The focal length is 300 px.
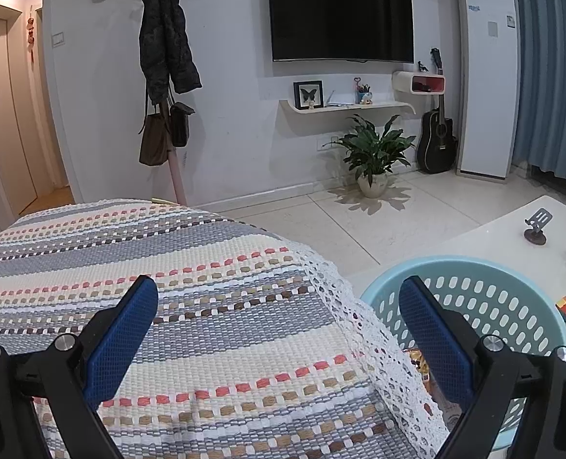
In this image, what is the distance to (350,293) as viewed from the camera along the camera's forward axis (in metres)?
0.24

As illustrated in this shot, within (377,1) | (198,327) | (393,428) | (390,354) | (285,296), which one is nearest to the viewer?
(393,428)

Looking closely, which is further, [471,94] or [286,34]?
[471,94]

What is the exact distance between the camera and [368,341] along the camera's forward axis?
194 mm

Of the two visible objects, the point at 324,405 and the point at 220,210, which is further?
the point at 220,210

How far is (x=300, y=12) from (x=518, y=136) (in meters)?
1.99

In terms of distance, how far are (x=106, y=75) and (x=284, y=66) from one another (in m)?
1.05

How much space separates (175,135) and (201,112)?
310 mm

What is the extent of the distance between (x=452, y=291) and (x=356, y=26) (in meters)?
1.80

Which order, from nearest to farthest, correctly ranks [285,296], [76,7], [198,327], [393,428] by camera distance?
[393,428] → [198,327] → [285,296] → [76,7]

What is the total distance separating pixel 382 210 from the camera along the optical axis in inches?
70.58

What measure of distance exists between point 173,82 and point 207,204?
0.86m

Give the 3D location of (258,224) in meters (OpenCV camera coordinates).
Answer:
(-0.142, -0.029, 1.748)

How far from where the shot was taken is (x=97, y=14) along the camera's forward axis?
1.06 m

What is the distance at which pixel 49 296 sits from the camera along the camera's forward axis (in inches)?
8.43

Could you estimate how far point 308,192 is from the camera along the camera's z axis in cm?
204.1

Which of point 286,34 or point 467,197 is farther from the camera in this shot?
point 467,197

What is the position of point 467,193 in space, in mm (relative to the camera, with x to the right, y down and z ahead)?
(1358, -230, 1882)

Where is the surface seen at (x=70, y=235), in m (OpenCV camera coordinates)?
(-0.257, 0.014, 0.296)

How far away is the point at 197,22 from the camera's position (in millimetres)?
1289

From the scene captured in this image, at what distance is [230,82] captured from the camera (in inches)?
60.04

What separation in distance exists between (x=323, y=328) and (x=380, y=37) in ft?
6.65

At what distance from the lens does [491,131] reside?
72.08 inches
